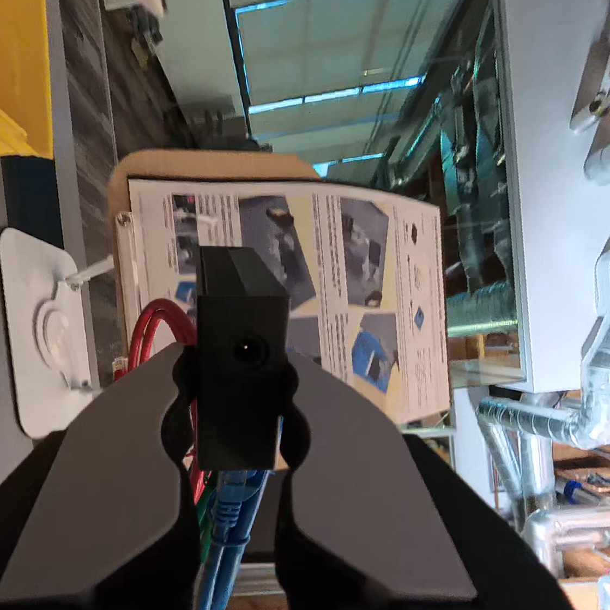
Which one is farther, camera-wise: the point at (501,302) or the point at (100,473)?
the point at (501,302)
How far back from the lens is the point at (342,312)?
51 centimeters
Identify whichever of the point at (595,510) and the point at (356,61) lies farther from the camera.
the point at (356,61)
In this picture, how far from the camera is the point at (452,197)?
479 centimeters
The point at (452,197) to the point at (131,184), how far?
470 centimeters
